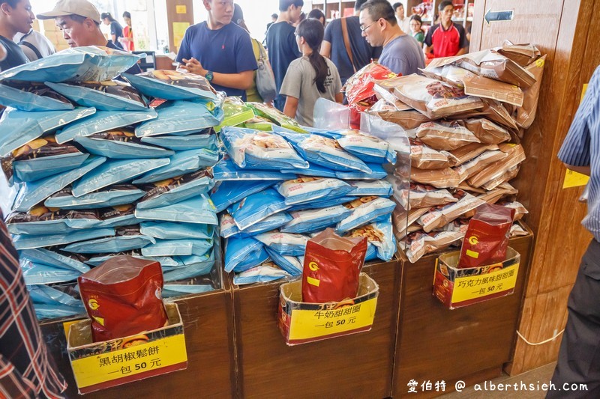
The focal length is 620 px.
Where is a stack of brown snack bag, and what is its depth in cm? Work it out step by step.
Location: (460, 139)
Edges: (411, 260), (507, 42)
Apparent size = √((507 - 411)² + (260 - 42)²) = 238 px
Physical size ≈ 77.5 cm
Depth = focal length · physical size / apparent size = 620 · 77.5 / 238 = 201.9 cm
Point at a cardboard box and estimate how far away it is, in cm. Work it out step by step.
Location: (125, 354)
Edges: (71, 364), (184, 343)
Apparent size = √((184 - 71)² + (364 - 343)²) = 115 px
Physical size ≈ 29.0 cm
Depth = focal length · physical size / apparent size = 620 · 29.0 / 115 = 156.3 cm
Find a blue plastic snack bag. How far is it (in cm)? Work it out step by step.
Location: (59, 238)
Edges: (14, 243), (114, 231)
Apparent size = √((114 - 14)² + (243 - 231)²) = 101 px
Physical size ≈ 25.8 cm
Depth = focal length · physical size / apparent size = 620 · 25.8 / 101 = 158.4 cm
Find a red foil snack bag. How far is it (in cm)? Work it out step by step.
Location: (123, 297)
Edges: (89, 315), (162, 277)
Apparent size = √((162 - 89)² + (315 - 277)²) = 82 px
Physical size ≈ 20.1 cm
Depth = focal length · physical size / apparent size = 620 · 20.1 / 82 = 152.0 cm
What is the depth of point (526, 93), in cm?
202.9
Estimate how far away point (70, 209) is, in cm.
159.8
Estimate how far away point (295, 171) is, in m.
1.813
